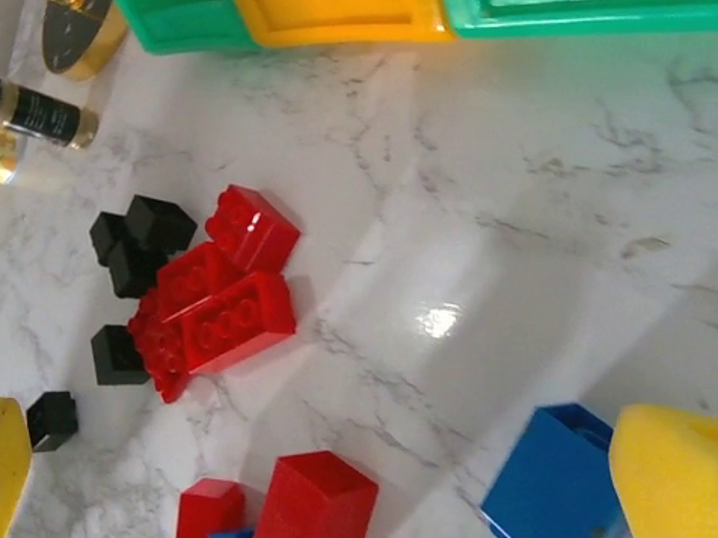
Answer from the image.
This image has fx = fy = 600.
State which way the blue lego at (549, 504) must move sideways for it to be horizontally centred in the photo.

left

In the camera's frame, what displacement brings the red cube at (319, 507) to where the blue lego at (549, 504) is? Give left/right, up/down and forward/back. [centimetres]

right: 6.6 cm, up: 2.9 cm and back: 5.5 cm

